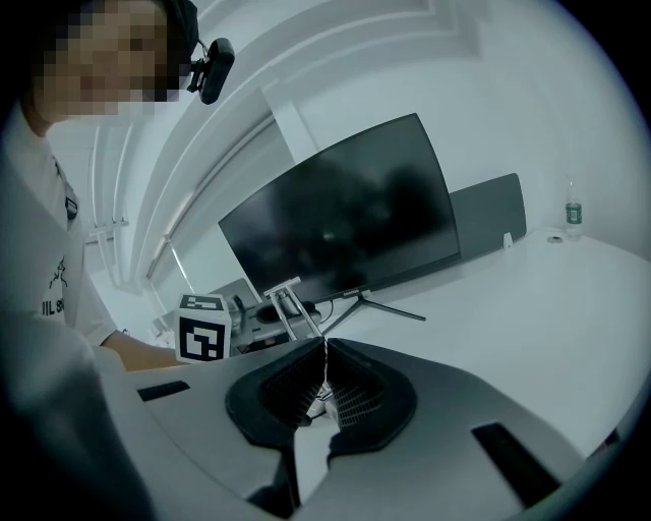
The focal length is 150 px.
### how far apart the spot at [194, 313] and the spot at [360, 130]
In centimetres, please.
Roughly 65.2 cm

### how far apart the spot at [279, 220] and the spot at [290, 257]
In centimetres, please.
Roughly 10.4 cm

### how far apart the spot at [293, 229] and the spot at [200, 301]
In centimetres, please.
Roughly 26.6 cm

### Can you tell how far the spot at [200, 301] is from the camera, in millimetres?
Roughly 158 mm

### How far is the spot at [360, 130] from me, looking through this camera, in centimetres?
Roughly 44.0 cm

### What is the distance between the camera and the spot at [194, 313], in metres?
Roughly 0.127 m

